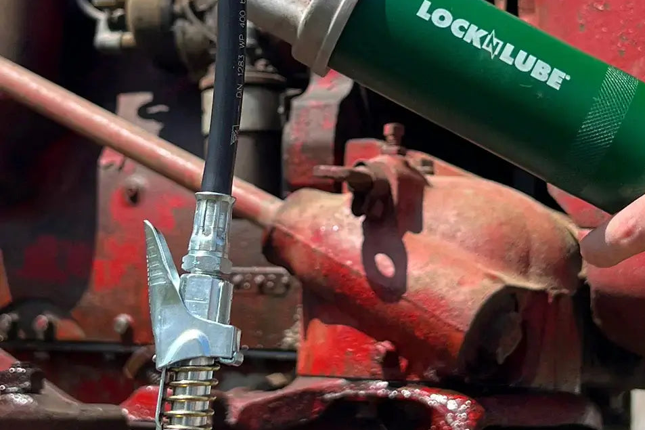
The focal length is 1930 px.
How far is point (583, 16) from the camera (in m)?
1.20
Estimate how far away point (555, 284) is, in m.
1.13
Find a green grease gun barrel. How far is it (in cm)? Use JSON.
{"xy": [514, 91], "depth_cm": 87.6}
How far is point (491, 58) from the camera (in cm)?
87.4
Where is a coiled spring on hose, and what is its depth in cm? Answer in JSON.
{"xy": [189, 397], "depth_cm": 77.3}
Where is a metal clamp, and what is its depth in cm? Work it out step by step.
Position in the image: (189, 307)
Endpoints: (149, 222), (213, 359)
Size in the image = sqrt((213 - 149)^2 + (359 - 222)^2) = 151 px
Physical size ≈ 6.1 cm
Distance = focal length * physical size / size in the image = 1930 * 6.1 / 151 = 78.0 cm
